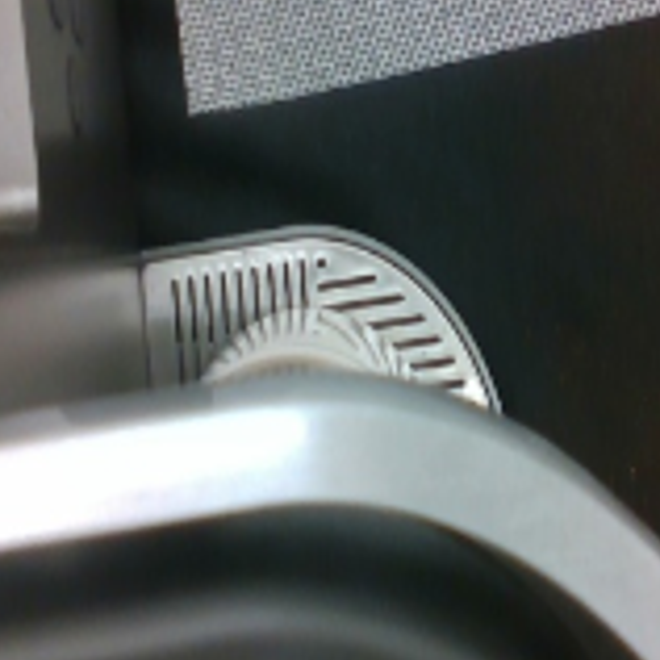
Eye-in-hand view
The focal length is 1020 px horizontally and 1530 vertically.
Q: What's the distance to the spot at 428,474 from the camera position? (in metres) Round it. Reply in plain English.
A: Roughly 0.10 m.
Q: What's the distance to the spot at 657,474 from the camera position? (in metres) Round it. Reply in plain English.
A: Roughly 0.39 m.
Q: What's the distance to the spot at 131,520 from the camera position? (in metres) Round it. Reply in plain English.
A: Roughly 0.10 m.
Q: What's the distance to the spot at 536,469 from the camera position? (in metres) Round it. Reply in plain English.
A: Roughly 0.10 m.
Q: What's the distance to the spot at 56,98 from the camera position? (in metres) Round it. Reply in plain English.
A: Roughly 0.28 m.
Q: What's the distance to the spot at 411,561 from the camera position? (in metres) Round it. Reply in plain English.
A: Roughly 0.10 m.
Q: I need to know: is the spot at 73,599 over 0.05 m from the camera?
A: yes
